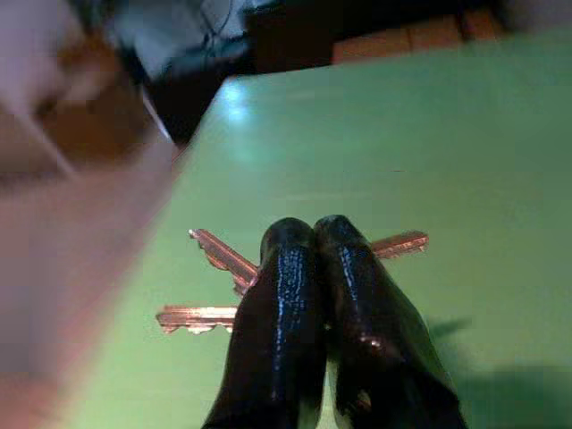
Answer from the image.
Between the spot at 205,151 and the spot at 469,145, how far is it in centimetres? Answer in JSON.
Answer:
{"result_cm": 28.7}
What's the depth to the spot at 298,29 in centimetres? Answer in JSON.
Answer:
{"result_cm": 82.7}
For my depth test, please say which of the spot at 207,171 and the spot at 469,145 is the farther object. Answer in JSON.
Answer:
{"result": "spot at 207,171"}
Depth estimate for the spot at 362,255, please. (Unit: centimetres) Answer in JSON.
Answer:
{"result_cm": 7.3}
